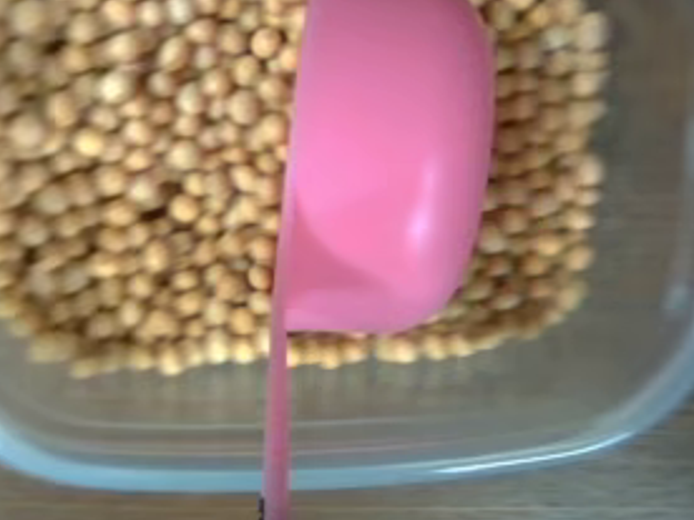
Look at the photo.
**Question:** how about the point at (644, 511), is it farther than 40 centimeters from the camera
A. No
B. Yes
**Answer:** A

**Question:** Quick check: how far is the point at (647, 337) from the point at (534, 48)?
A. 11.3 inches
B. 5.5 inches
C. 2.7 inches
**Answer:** C

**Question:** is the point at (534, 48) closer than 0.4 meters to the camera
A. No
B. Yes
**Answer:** B

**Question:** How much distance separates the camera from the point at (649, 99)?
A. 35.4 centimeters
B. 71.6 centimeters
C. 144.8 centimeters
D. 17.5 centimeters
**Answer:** D

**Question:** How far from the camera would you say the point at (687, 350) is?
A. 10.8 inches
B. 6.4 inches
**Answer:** B

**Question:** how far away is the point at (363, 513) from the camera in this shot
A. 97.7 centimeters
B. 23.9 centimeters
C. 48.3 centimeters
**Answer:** B

